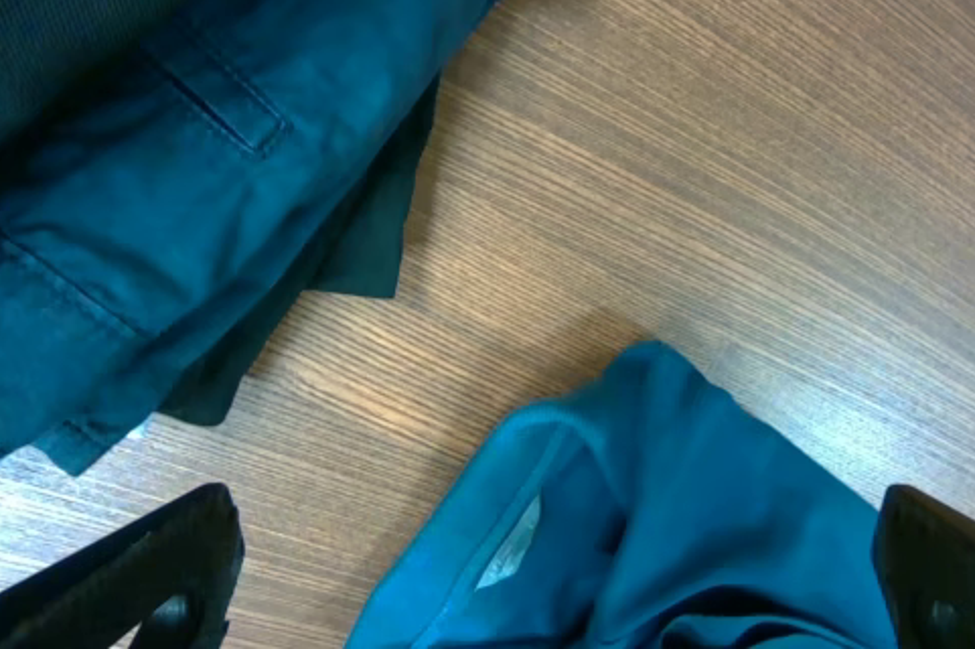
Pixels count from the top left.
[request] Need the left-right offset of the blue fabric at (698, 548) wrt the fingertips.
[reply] 0.051m right to line up with the blue fabric at (698, 548).
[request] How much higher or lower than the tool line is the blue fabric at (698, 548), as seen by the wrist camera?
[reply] 0.124m down relative to the gripper axis.
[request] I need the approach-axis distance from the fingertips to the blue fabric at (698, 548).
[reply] About 0.107m.
